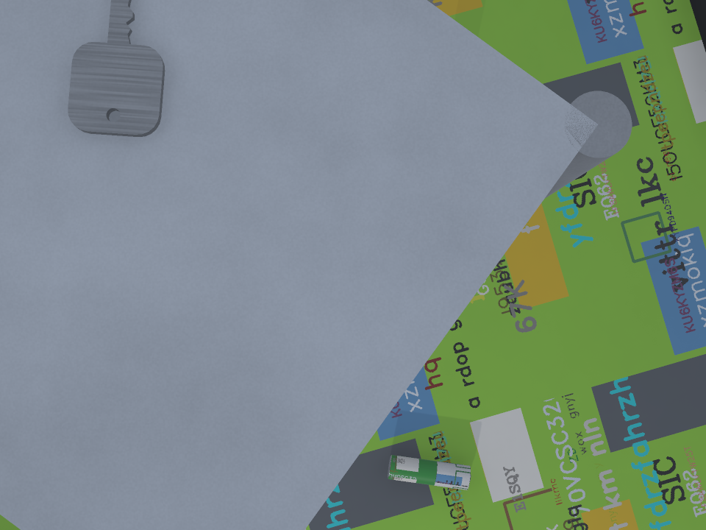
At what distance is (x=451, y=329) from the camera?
0.898 metres

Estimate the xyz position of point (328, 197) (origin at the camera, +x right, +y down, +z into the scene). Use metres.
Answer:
(-0.007, -0.020, 0.293)

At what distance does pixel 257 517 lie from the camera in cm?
28.6

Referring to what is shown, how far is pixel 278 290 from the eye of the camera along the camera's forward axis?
0.953 feet

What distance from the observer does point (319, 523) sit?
2.901 feet

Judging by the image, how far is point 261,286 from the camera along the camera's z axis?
29.0 cm

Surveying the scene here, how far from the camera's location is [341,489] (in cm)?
88.7

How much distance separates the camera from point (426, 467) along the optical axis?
87.0 cm

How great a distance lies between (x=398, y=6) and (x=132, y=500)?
0.162 m

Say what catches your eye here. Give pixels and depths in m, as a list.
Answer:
- key [117,82]: 0.290 m

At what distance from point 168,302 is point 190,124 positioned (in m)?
0.052

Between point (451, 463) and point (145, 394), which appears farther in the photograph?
point (451, 463)

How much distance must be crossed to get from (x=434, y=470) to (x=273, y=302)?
0.610 meters

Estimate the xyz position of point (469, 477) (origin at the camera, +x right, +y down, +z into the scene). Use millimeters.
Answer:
(100, 183, 869)

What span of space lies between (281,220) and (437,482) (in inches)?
24.39

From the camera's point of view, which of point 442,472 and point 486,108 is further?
point 442,472

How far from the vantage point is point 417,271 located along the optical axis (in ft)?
0.957

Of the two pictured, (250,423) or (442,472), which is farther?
(442,472)
